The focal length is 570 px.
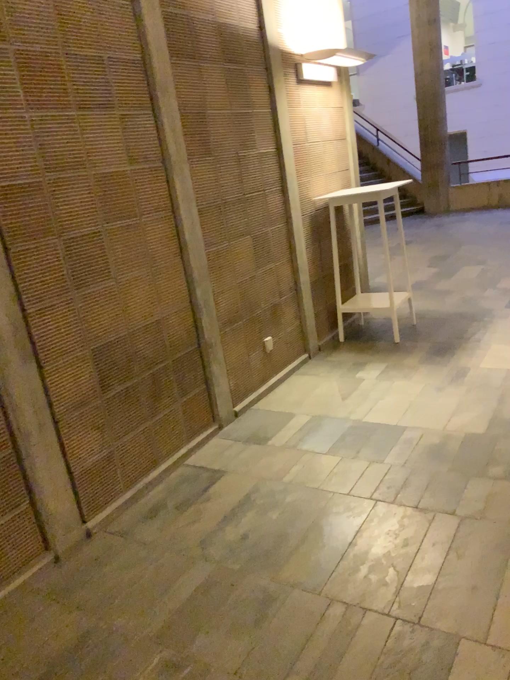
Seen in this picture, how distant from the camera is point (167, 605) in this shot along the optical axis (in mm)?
2066

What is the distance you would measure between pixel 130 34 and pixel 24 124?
0.84 m

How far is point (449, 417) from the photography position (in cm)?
309

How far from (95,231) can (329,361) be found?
2.20 meters

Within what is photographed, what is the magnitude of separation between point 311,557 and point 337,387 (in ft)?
5.48

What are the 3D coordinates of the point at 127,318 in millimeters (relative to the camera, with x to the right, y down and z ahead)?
(-624, -68, 2793)

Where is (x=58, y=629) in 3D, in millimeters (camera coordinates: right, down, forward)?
(-702, 1068, 2033)

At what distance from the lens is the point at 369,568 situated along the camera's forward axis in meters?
2.08

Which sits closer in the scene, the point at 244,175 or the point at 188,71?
the point at 188,71

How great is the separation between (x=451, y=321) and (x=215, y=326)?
228 centimetres

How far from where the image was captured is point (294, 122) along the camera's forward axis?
4.13 m

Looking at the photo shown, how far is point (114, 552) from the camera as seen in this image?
2422 mm

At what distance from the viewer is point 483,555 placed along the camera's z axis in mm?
2035

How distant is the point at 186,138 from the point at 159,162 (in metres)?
0.29

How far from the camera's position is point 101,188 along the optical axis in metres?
2.62

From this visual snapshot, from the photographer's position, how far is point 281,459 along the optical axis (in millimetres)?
2967

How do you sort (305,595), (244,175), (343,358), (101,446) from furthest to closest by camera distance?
(343,358), (244,175), (101,446), (305,595)

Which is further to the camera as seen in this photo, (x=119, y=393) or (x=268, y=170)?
(x=268, y=170)

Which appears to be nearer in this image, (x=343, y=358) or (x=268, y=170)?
(x=268, y=170)

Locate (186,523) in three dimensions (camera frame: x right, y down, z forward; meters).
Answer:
(-0.31, 0.86, 2.55)

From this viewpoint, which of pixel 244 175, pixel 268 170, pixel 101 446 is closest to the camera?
pixel 101 446

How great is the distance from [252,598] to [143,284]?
5.17 feet

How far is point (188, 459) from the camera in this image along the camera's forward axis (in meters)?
3.12
